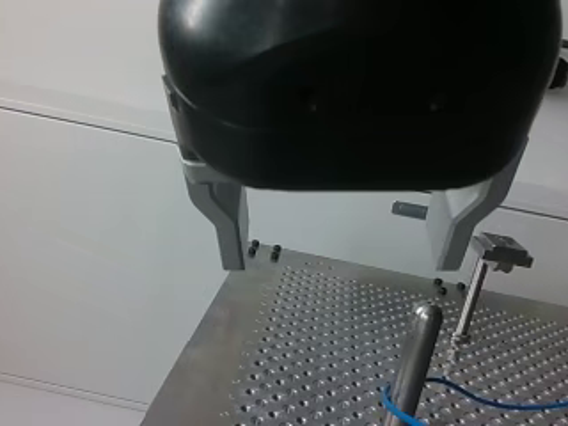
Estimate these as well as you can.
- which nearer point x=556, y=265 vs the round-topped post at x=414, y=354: round-topped post at x=414, y=354
